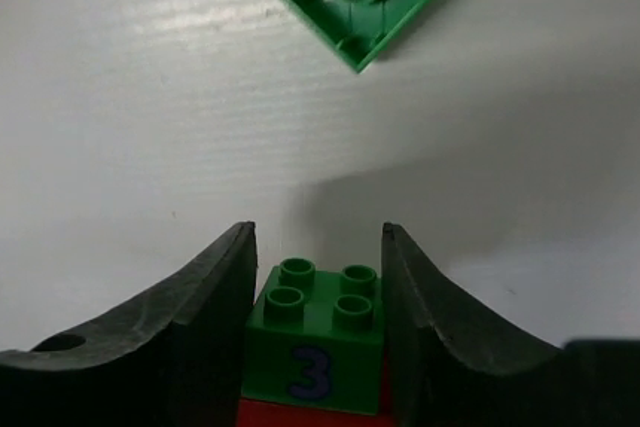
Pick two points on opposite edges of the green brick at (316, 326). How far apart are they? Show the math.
Physical size ≈ 3.3 cm
Opposite edges: (307, 405), (324, 271)
Size in the image = √((324 − 307)² + (405 − 271)²) = 135 px
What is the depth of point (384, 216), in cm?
16.9
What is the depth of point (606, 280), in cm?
16.1
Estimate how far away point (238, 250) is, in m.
0.123
